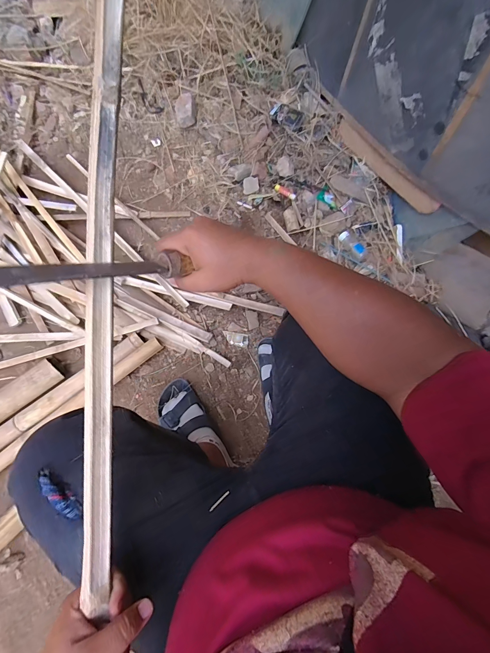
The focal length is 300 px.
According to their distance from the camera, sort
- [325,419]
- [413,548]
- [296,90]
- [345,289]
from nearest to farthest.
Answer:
1. [413,548]
2. [345,289]
3. [325,419]
4. [296,90]

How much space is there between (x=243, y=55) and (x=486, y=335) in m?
1.218

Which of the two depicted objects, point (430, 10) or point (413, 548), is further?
point (430, 10)

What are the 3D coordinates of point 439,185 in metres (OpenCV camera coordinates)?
(0.478, -0.346, 0.736)

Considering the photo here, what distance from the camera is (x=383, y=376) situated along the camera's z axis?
1.056ft

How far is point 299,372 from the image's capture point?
409mm

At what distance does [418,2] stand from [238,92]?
1.886ft

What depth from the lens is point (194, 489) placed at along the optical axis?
399 millimetres

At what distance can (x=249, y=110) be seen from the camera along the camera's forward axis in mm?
1027

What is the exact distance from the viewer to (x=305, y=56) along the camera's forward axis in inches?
40.95

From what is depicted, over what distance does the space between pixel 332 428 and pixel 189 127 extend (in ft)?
3.634

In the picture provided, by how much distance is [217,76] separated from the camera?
3.525 feet

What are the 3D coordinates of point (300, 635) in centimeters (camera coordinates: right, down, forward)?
(4.0, 22.4, 21.6)

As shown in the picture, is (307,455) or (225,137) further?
(225,137)

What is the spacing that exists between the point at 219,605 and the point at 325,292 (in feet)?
0.994

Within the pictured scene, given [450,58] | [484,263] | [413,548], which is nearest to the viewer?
[413,548]

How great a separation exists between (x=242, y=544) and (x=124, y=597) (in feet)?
0.417

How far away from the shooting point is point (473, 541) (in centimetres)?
20.8

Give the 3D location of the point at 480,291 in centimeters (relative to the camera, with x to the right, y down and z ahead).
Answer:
(62.2, -9.2, 78.9)

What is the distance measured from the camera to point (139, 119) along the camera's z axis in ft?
3.523

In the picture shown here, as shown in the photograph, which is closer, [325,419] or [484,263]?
[325,419]

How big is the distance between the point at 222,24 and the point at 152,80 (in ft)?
1.058

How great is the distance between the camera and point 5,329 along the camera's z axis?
0.845m
